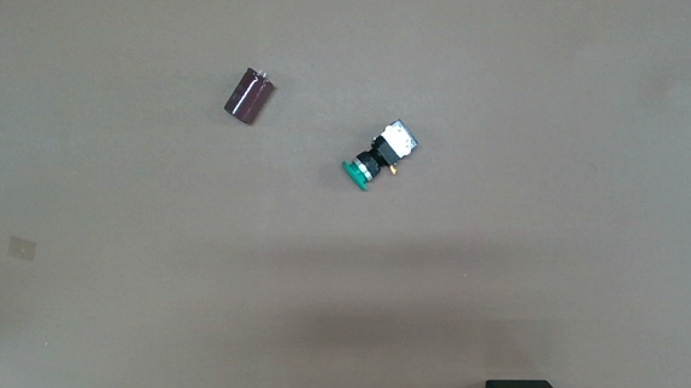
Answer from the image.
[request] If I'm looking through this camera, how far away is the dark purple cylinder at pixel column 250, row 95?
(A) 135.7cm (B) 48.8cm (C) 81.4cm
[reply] (B)
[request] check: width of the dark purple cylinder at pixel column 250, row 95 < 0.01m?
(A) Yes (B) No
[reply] (B)
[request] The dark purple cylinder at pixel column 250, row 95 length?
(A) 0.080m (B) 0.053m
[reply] (B)
